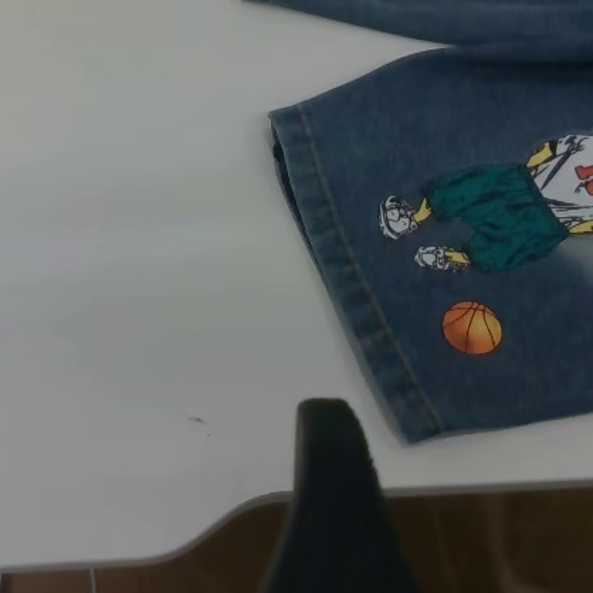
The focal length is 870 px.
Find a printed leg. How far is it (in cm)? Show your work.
Pixel: (439, 258)
Endpoints: (416, 256), (470, 261)
Size in pixels = √((470 − 416)² + (261 − 256)²) = 54 px
Physical size ≈ 2.5 cm
Depth = focal length × physical size / size in pixels = 870 × 2.5 / 54 = 40.3 cm
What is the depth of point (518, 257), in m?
0.420
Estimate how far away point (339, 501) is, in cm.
9.6
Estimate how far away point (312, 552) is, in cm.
8.7
